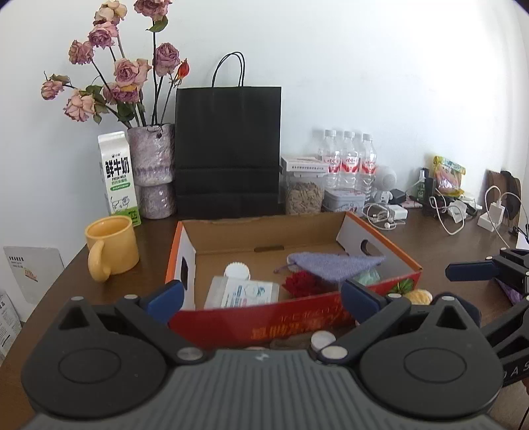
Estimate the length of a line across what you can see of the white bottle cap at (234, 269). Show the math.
Physical span ~ 3.7 cm
Edges: (225, 268), (249, 272)
Span in pixels = sqrt((249 - 225)**2 + (272 - 268)**2) = 24 px
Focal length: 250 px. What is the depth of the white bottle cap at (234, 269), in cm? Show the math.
Depth = focal length * physical span / span in pixels = 250 * 3.7 / 24 = 38.5 cm
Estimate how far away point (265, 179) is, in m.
0.60
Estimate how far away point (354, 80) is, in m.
0.62
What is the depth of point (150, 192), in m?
0.58
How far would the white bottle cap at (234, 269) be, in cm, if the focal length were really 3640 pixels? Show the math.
Depth = focal length * physical span / span in pixels = 3640 * 3.7 / 24 = 561.2 cm
